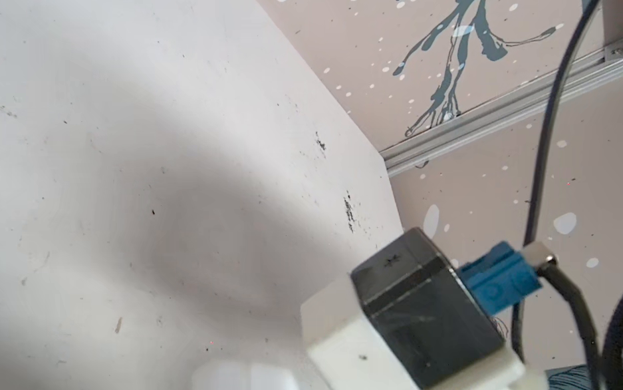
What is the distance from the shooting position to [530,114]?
2.992 ft

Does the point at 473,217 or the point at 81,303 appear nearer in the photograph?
the point at 81,303

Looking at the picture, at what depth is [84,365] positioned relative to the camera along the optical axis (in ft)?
0.573

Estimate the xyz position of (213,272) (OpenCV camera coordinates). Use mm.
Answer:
(-66, 48, 287)

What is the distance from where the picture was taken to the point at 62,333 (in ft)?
0.558

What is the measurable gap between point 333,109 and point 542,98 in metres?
0.399

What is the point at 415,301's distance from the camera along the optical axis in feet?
0.410

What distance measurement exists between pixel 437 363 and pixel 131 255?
162 millimetres

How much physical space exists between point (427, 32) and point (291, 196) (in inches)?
16.87

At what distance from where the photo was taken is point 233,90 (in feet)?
1.368

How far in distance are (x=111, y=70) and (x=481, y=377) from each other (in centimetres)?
24.8

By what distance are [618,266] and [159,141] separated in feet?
2.419

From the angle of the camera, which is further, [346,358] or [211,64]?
[211,64]

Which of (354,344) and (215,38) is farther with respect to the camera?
(215,38)

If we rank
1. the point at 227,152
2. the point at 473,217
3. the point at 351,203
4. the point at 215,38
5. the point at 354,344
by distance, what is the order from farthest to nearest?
the point at 473,217 > the point at 351,203 > the point at 215,38 > the point at 227,152 > the point at 354,344

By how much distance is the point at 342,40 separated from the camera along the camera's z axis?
730 millimetres

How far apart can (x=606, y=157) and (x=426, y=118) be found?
27.7 centimetres

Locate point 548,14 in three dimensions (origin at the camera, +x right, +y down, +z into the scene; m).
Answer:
(0.340, -0.246, 0.792)

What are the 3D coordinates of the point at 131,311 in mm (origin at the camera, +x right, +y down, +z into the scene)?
(-91, 55, 210)

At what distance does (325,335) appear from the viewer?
0.126 metres

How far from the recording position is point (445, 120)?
95.2 centimetres

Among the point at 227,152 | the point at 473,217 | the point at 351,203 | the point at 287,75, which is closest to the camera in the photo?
the point at 227,152

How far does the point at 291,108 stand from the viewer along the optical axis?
55.0cm
